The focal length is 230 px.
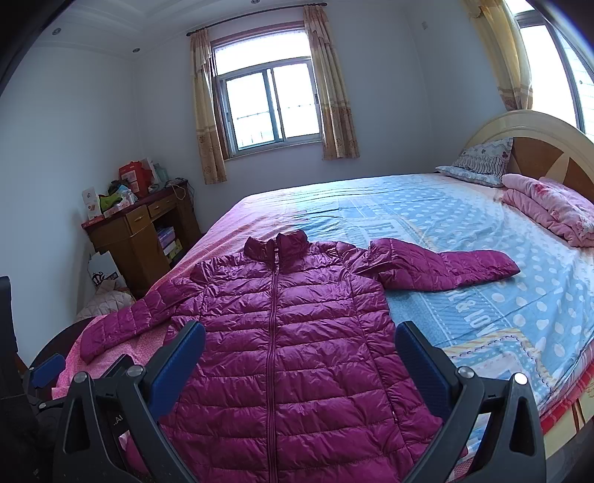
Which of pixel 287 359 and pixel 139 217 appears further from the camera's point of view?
pixel 139 217

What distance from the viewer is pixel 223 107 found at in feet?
6.635

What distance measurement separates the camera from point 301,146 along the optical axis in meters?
2.157

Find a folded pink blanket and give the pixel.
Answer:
(553, 208)

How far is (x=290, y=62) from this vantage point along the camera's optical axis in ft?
5.974

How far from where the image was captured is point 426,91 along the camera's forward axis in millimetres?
1771

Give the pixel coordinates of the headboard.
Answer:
(538,149)

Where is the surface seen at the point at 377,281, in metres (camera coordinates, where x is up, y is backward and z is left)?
(-0.055, -0.455, -0.160)

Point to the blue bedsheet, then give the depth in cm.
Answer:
(483, 223), 61.4 cm

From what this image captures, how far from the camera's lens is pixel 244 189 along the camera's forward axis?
7.657 ft

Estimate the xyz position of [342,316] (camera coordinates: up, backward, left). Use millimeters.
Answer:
(-110, -397, -78)

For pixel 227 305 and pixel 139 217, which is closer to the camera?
pixel 227 305

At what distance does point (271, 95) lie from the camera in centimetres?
200.9

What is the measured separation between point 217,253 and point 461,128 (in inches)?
87.28

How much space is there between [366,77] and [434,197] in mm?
1795

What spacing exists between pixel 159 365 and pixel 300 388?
0.846 ft

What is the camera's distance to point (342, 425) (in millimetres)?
220

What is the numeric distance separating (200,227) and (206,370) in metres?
2.470

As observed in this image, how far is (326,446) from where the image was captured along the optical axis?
0.197m

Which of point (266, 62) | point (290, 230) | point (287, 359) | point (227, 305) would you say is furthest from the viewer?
point (266, 62)
